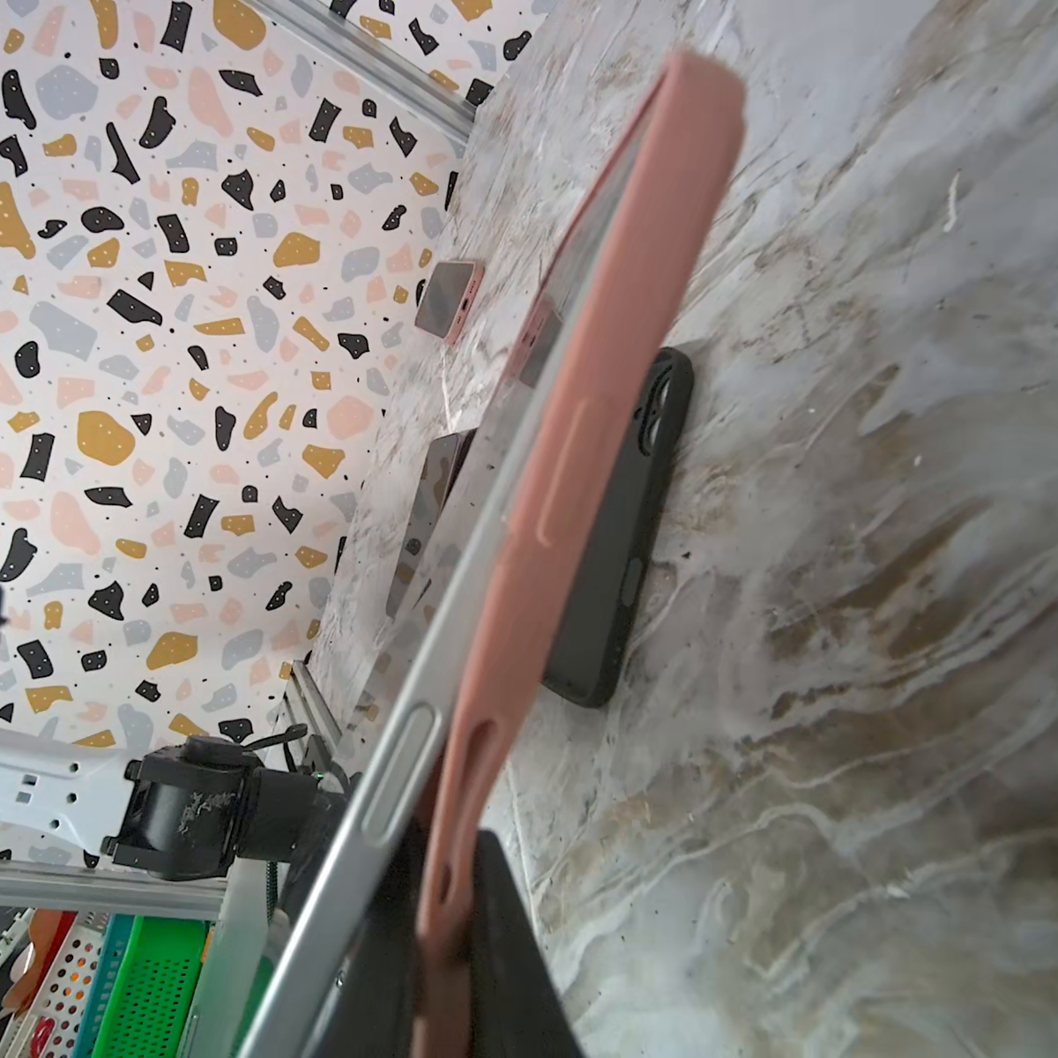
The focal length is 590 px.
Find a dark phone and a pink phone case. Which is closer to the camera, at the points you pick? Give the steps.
Dark phone: pixel (584, 663), depth ≈ 25.6 cm
Pink phone case: pixel (689, 122), depth ≈ 7.3 cm
Comparison: 7.3 < 25.6
Answer: pink phone case
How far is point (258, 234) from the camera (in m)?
0.756
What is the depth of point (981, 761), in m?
0.134
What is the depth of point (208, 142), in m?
0.729
